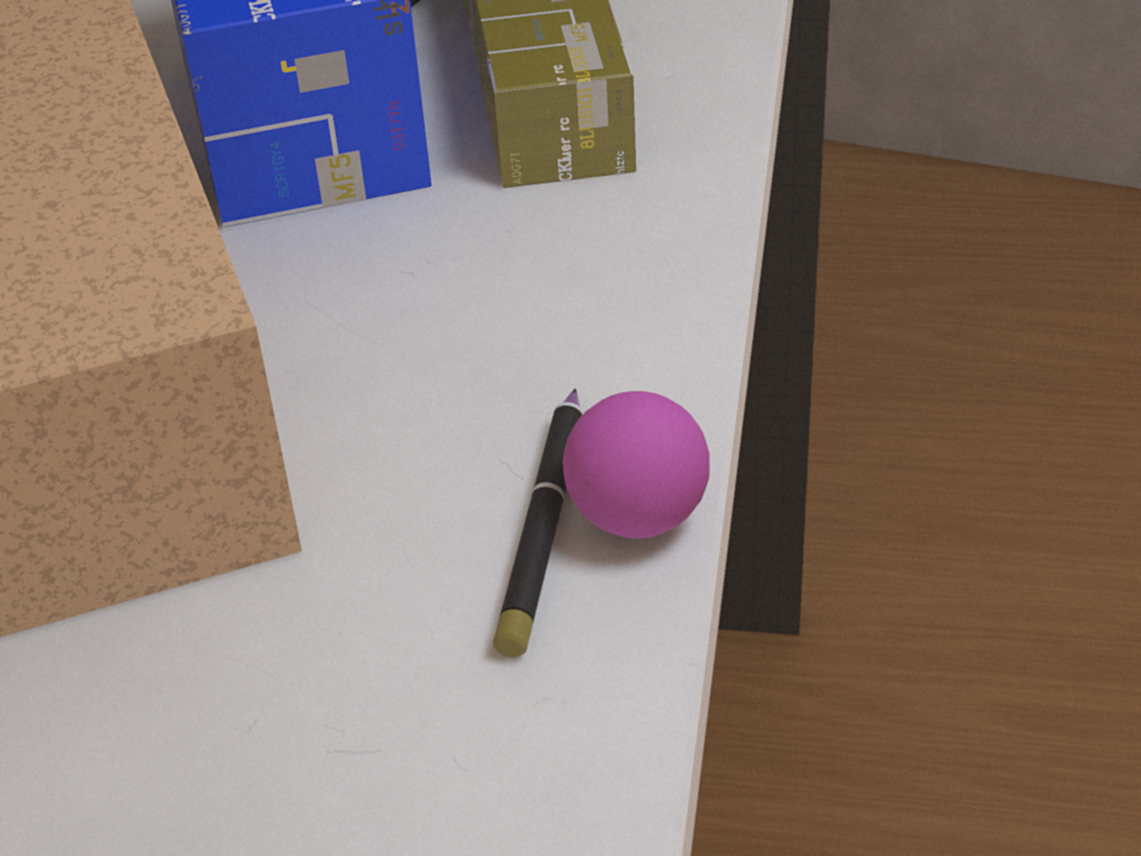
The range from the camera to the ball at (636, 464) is 488 mm.
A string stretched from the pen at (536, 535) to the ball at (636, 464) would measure 37 mm.
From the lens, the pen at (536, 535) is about 504 mm away.
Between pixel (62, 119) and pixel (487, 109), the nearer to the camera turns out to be pixel (62, 119).
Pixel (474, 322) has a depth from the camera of 589 mm.
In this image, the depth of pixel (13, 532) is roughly 477 mm.
